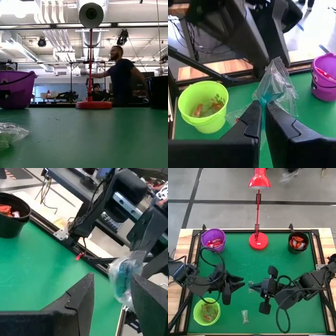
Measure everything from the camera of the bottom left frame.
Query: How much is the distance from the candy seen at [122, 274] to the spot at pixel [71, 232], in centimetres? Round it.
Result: Around 56 centimetres.
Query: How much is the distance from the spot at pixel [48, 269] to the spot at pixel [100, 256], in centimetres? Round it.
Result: Around 30 centimetres.
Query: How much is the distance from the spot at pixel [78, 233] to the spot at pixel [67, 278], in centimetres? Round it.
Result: Around 19 centimetres.
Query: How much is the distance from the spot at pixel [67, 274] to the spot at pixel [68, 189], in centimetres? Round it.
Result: Around 60 centimetres.
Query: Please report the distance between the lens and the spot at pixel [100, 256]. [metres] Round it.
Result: Around 0.80 metres.
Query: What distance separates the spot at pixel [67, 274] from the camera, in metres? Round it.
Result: Around 0.62 metres.
